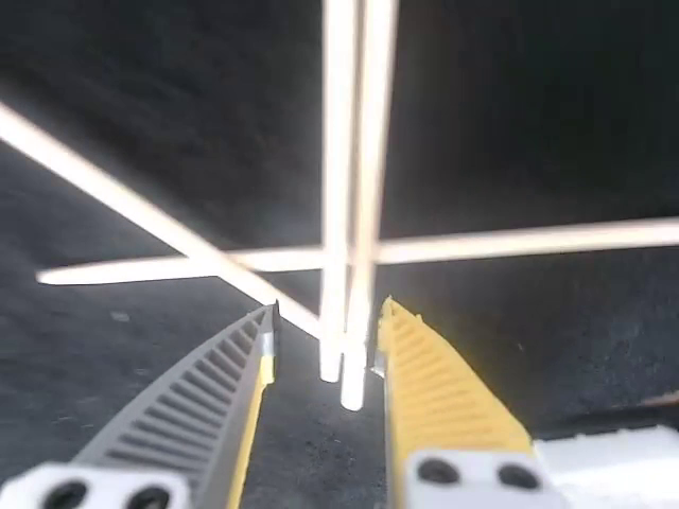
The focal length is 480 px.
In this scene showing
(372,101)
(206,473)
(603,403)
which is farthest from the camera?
(603,403)

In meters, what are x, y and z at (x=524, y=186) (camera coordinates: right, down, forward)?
(0.057, -0.018, 0.140)

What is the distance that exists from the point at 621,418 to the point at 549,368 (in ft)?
0.133

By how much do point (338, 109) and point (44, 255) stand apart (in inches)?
4.04

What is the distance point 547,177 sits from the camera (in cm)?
13.9

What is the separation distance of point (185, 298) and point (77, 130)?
0.194 feet

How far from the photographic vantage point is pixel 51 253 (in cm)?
15.2

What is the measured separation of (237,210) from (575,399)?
139mm

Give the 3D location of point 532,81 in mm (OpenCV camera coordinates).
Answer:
(54, -44, 127)

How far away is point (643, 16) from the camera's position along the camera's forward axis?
0.120 metres

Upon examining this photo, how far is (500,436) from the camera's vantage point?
0.277 feet

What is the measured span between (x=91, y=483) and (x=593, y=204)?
141 mm

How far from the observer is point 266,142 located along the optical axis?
136mm

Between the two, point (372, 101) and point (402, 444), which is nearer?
point (402, 444)

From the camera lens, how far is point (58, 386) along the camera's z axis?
0.565ft

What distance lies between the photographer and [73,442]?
0.185 m

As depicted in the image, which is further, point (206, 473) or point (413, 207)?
point (413, 207)

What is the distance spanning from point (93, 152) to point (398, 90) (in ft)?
0.287

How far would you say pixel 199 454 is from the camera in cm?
8.1

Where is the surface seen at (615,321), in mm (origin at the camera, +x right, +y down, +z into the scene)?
(97, 25, 163)

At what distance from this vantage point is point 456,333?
164mm

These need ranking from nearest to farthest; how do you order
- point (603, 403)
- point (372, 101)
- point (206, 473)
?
point (206, 473)
point (372, 101)
point (603, 403)

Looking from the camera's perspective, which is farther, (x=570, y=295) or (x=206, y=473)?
(x=570, y=295)
